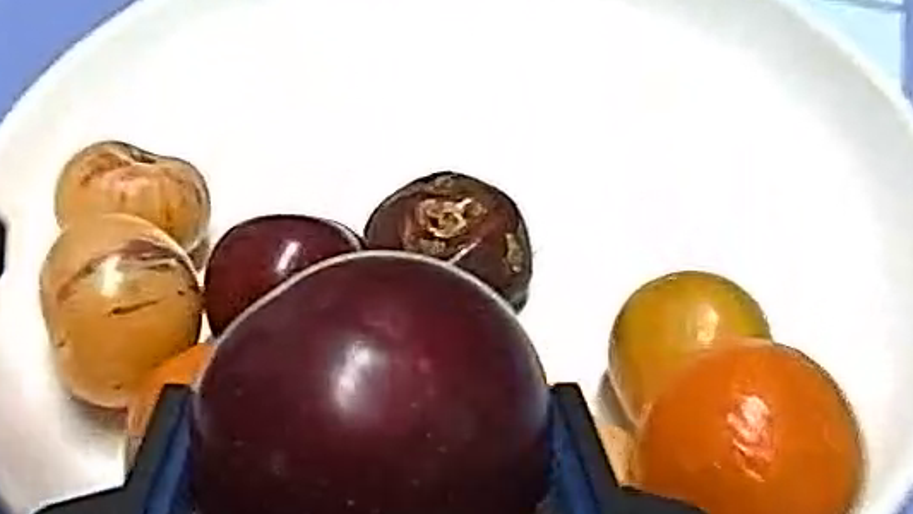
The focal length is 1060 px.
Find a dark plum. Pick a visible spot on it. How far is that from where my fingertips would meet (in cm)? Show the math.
Where the fingertips would meet: at (375, 444), depth ~ 12.9 cm
Dark plum: at (372, 430), depth ~ 9.7 cm
Ahead = object depth - fingertip depth = 9.7 - 12.9 = -3.2 cm
Right of the fingertips ~ -0.1 cm
Down from the fingertips ~ -1.0 cm
Total distance = sqrt(ahead**2 + right**2 + down**2) = sqrt((-3.2)**2 + (-0.1)**2 + (-1.0)**2) = 3.4 cm
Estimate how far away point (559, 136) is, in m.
0.311
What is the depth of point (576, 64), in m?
0.329
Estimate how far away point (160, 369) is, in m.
0.217
